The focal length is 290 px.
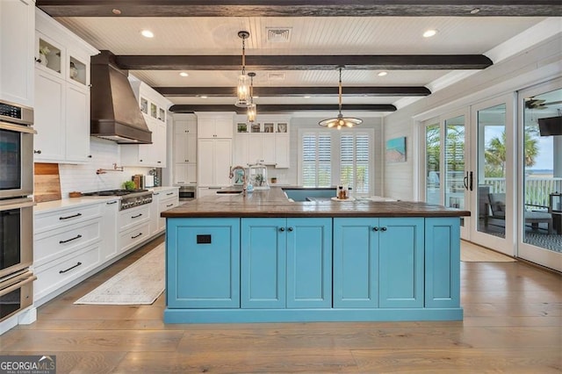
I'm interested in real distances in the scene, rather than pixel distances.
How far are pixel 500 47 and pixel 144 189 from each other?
5818 millimetres

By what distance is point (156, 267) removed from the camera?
367cm

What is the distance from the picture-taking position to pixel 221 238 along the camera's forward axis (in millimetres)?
2271

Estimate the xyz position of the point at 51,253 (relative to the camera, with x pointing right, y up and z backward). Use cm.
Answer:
(-209, -60, -265)

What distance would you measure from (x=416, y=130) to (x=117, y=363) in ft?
21.3

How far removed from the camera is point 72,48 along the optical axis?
10.8 ft

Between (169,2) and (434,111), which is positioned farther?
(434,111)

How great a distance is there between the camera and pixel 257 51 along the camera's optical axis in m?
4.03

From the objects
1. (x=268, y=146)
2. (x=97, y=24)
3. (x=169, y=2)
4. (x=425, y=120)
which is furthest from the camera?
(x=268, y=146)

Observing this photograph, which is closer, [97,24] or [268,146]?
[97,24]

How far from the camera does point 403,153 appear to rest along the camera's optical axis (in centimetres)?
681

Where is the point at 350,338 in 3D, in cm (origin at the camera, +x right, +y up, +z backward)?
(50, -109, -209)

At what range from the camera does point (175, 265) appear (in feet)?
7.41

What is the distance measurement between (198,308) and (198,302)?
0.05 m

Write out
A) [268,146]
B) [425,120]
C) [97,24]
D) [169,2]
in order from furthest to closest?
1. [268,146]
2. [425,120]
3. [97,24]
4. [169,2]

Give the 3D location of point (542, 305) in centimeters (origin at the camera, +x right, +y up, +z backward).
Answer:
(234, -106, -260)

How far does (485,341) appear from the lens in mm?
2057

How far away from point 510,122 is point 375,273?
134 inches

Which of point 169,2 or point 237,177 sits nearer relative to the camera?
point 169,2

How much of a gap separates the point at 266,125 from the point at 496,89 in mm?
4926

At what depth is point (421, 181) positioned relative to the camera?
632 cm

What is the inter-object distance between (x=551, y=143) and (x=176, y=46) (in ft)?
16.1

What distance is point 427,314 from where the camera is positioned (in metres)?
2.32
